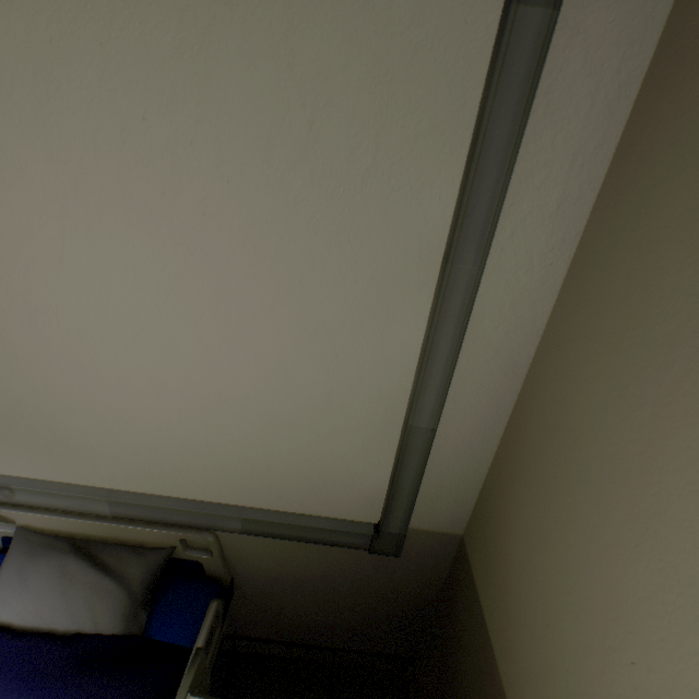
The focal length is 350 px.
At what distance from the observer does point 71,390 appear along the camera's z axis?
3.80ft

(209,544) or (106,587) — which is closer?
(106,587)

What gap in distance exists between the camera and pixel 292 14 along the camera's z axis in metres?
0.73

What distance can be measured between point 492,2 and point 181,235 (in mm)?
864

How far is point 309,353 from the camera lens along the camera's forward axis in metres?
1.06

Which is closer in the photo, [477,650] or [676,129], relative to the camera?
[676,129]

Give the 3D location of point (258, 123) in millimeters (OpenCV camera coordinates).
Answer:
(-212, -525, 813)

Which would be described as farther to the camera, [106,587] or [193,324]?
[106,587]

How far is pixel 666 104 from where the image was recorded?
0.68 meters

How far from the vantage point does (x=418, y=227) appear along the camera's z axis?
89 centimetres

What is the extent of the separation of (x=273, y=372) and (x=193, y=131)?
2.16 ft

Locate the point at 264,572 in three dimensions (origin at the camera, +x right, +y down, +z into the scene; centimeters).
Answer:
(-37, 97, 152)

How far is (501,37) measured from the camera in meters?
0.69

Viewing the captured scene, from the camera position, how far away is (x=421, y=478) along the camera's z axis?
1.19 metres

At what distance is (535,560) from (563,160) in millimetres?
981

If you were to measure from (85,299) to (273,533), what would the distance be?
1.03 m

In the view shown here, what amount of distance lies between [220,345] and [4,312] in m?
0.65

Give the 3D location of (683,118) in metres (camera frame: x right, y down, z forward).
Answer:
(0.61, -0.42, 0.64)

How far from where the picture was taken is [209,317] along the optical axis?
3.36ft

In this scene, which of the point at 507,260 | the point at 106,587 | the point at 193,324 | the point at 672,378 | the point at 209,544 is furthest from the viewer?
the point at 209,544

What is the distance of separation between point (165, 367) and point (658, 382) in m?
1.22

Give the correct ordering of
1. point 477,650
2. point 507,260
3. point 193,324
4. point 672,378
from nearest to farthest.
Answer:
point 672,378, point 507,260, point 193,324, point 477,650

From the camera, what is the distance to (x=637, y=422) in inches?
25.4
